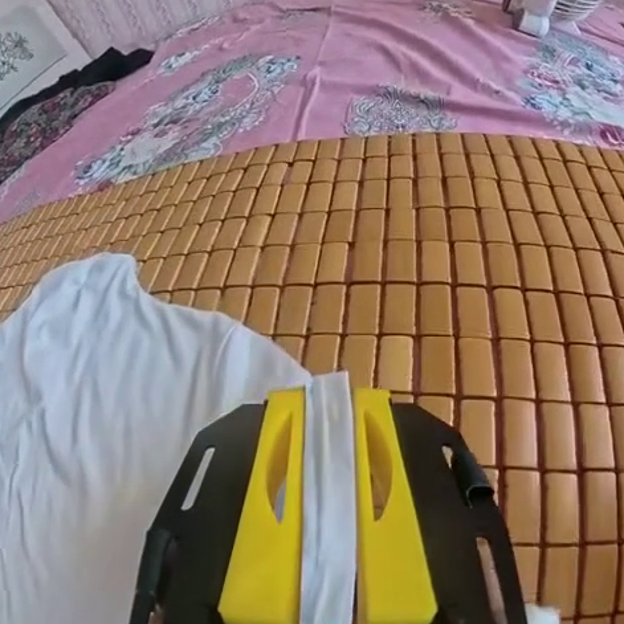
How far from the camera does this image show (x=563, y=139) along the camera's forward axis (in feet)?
0.961

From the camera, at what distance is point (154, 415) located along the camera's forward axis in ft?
0.727

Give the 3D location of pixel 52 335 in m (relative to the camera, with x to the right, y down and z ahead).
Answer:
(-0.237, 0.011, 0.296)

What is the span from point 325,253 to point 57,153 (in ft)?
2.197

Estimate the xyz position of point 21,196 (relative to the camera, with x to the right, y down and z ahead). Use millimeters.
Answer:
(-512, -231, 547)

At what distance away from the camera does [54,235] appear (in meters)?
0.407

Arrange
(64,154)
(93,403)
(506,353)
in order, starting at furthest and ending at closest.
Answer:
(64,154)
(93,403)
(506,353)

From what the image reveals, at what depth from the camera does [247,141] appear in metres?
0.389

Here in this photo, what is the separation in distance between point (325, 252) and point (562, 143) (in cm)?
25.4

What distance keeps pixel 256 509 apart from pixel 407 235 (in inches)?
8.67

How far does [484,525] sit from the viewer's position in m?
0.063

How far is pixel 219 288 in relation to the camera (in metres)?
0.267

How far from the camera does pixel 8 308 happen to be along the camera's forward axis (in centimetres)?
35.2

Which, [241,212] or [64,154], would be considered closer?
[241,212]

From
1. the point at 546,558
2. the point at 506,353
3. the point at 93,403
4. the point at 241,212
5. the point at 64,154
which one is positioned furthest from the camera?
the point at 64,154

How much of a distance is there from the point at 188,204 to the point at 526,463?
1.116 feet

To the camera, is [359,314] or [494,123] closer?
[359,314]

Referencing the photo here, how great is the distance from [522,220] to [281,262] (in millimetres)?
175

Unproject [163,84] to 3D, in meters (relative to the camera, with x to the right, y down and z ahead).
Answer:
(-0.287, -0.457, 0.646)

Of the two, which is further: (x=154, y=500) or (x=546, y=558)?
(x=154, y=500)

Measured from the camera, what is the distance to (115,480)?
20.2 cm

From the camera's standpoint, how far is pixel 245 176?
1.118ft

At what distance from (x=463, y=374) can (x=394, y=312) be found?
0.056m
